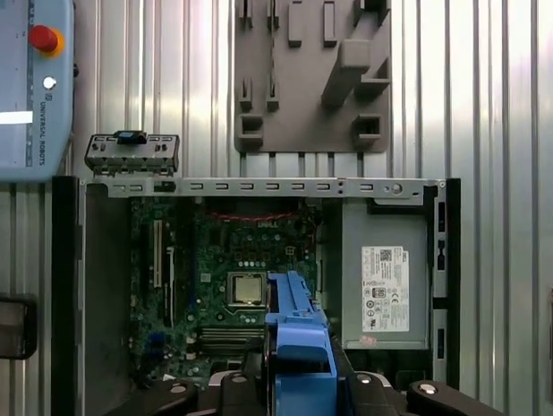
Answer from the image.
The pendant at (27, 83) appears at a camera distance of 44 cm.
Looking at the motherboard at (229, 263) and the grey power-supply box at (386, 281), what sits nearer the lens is the grey power-supply box.
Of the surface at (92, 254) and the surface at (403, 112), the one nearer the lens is the surface at (92, 254).
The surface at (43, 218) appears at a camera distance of 48 cm.
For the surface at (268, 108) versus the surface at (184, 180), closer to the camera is the surface at (184, 180).
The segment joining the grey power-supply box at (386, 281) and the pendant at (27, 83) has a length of 49 cm.
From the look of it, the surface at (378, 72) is 47 cm from the camera.
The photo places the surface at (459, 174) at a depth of 48 cm.
